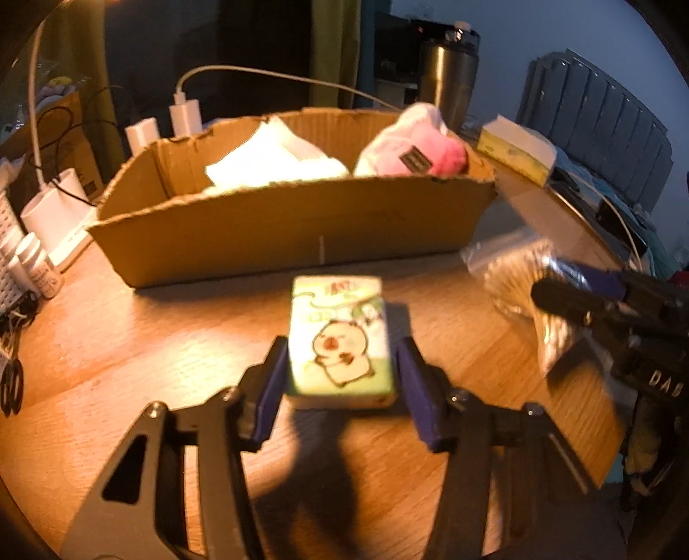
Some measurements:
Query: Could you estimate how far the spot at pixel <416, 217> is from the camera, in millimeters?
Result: 149 millimeters
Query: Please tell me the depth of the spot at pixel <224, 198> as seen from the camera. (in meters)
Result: 0.110 meters
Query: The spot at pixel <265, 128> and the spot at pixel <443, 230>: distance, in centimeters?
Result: 15.7 centimeters
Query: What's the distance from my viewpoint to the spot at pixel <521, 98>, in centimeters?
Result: 125.0 centimeters
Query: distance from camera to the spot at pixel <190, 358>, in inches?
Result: 5.0 inches
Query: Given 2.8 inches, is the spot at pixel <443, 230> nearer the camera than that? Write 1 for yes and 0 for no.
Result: 0
